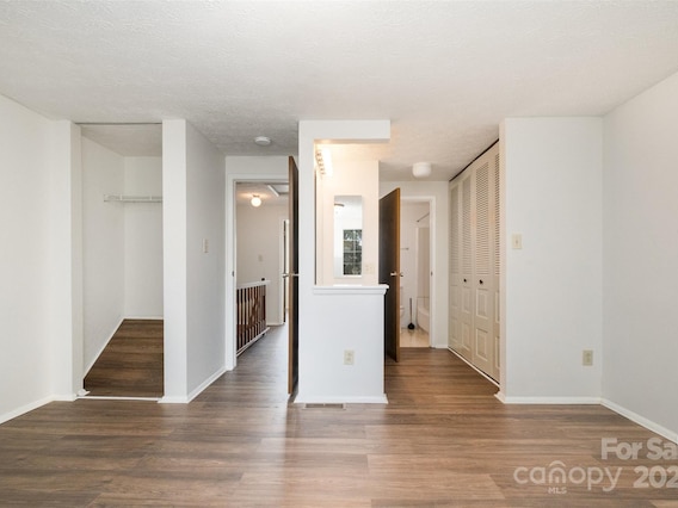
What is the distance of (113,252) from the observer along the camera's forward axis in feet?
11.8

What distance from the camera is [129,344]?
3479mm

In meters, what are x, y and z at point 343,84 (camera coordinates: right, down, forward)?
(0.03, -1.11, 2.23)

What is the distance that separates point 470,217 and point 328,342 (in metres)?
2.28

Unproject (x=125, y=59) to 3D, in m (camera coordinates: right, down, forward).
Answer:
(-1.22, -1.12, 1.98)

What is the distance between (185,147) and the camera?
2.86m

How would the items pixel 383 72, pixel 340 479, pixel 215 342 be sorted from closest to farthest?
pixel 340 479
pixel 383 72
pixel 215 342

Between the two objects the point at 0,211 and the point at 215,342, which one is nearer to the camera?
the point at 0,211

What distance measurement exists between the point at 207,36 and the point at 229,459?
230 cm

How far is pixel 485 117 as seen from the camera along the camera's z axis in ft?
8.99

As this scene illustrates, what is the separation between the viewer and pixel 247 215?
6.57m

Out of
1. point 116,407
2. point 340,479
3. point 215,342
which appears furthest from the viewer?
point 215,342

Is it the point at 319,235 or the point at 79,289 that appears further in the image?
the point at 319,235

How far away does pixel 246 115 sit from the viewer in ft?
8.92

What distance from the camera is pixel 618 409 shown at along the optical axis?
8.33 feet

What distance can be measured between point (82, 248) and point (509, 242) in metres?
3.68

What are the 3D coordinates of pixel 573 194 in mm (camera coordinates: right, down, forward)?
(1903, -479, 2754)

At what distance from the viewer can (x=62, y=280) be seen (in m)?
2.86

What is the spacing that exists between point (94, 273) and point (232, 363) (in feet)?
5.30

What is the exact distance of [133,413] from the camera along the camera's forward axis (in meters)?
2.59

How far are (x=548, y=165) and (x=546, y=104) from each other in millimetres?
491

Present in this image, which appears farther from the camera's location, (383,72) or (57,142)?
(57,142)

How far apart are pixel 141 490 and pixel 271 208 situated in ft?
17.3
